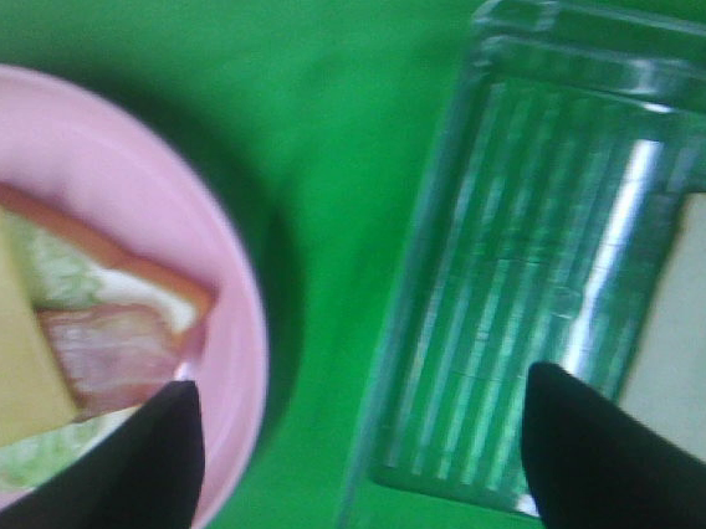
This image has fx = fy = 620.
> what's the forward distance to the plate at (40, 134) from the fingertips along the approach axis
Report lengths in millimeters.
141 mm
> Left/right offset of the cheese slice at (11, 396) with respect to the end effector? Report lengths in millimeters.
left 126 mm
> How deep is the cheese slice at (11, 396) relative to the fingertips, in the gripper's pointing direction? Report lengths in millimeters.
104 mm
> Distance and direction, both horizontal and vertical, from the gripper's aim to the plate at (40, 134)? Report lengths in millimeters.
left 116 mm and up 30 mm
